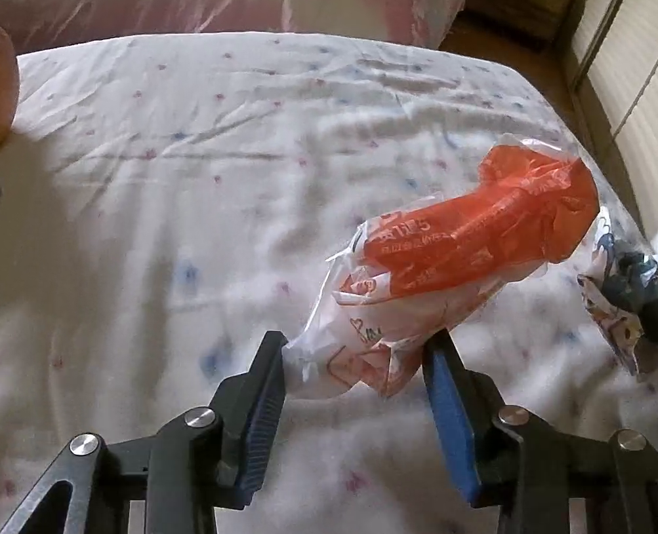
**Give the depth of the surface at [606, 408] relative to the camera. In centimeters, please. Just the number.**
14.1

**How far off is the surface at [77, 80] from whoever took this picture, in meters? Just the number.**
0.232

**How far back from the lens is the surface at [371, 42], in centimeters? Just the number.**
31.5

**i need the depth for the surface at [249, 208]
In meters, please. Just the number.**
0.184

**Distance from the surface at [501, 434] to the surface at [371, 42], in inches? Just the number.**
13.2

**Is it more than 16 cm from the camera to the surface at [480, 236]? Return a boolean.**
False

